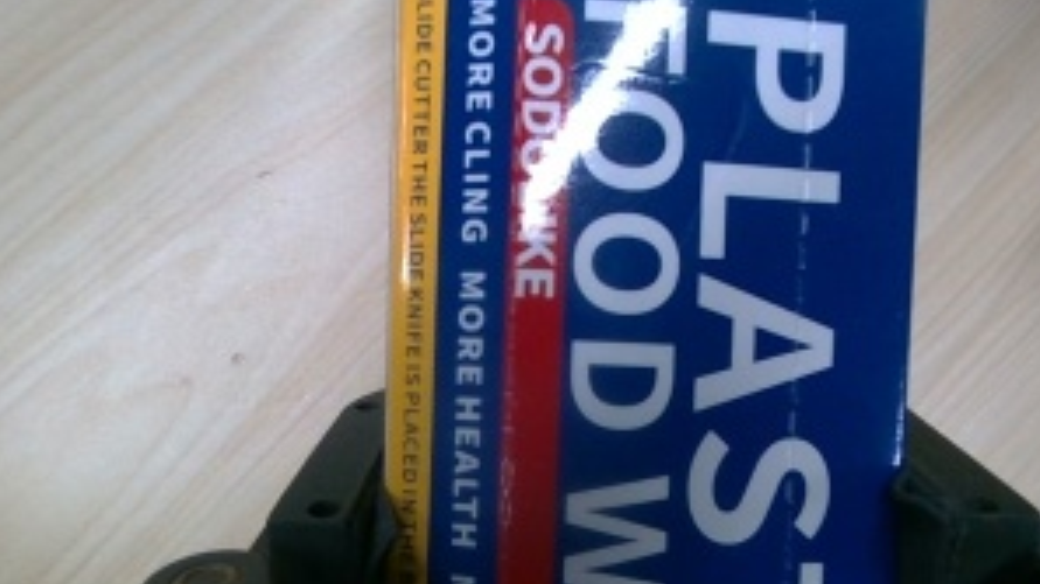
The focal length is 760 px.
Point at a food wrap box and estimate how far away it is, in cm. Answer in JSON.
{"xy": [660, 120], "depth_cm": 7.6}
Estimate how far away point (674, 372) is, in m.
0.077
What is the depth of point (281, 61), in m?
0.205
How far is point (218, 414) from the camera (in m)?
0.207
